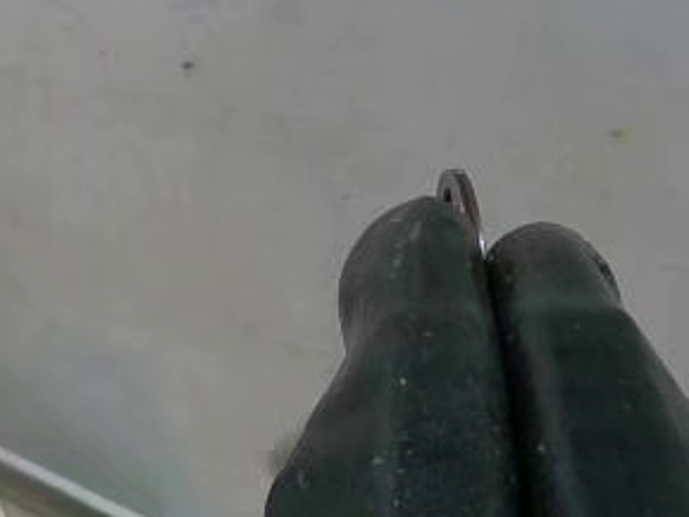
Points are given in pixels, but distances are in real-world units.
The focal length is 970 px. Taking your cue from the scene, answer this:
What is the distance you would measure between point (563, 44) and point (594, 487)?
0.519 meters

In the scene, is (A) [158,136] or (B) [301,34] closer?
(B) [301,34]

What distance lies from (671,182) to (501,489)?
0.526 metres

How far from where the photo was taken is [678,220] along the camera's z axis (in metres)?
0.562

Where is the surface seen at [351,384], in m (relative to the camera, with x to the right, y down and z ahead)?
(0.001, 0.009, 0.068)

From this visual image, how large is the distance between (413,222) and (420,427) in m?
0.031

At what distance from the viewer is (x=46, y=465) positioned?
120.2 cm

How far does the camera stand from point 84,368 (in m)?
1.031

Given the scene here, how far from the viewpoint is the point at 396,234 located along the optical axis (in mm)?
88

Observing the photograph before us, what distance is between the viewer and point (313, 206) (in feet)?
2.399

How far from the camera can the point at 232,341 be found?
2.834 ft

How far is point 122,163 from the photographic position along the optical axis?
0.832 meters

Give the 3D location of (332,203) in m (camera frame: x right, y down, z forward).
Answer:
(-0.009, -0.042, 0.718)

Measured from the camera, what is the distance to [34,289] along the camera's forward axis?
3.302 feet

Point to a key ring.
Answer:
[454,198]

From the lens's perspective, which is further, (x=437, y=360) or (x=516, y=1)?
(x=516, y=1)

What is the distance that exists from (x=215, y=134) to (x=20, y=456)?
0.659m
